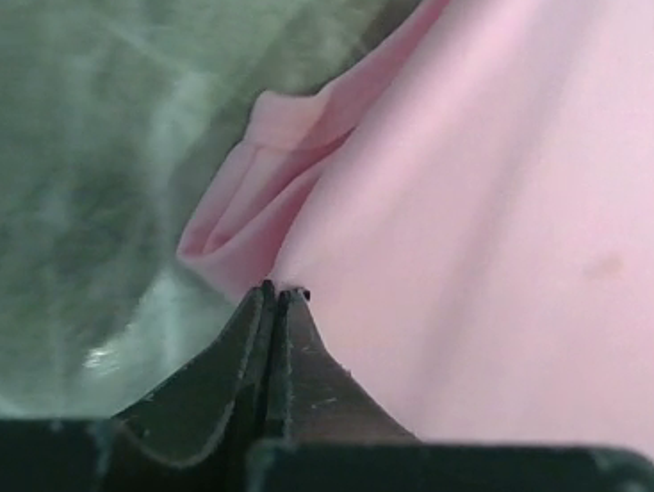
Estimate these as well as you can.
Q: distance between pixel (x=562, y=52) and pixel (x=52, y=88), in m? Round it. Use a full sentence.
Pixel (x=52, y=88) lies at a distance from pixel (x=562, y=52) of about 0.15 metres.
Q: distance between pixel (x=25, y=147) and pixel (x=289, y=350), in m? Round it. Use a full sentence.
Pixel (x=289, y=350) lies at a distance from pixel (x=25, y=147) of about 0.09 metres.
Q: distance between pixel (x=72, y=84) and pixel (x=569, y=47), in m? Round it. Use a full sentence.
Pixel (x=569, y=47) lies at a distance from pixel (x=72, y=84) of about 0.15 metres.
Figure out whether pixel (x=569, y=47) or pixel (x=52, y=88) is nearer the camera. Use a full sentence.
Pixel (x=52, y=88) and pixel (x=569, y=47) differ in depth, and the closer of them is pixel (x=52, y=88).
i need the depth for pixel (x=72, y=84)
I need it in m. Round it. Use a full sentence.
The distance from the camera to pixel (x=72, y=84) is 0.16 metres.
Depth reading at pixel (x=562, y=52), in m? Round it. Use a full sentence.
Pixel (x=562, y=52) appears at a camera distance of 0.22 metres.
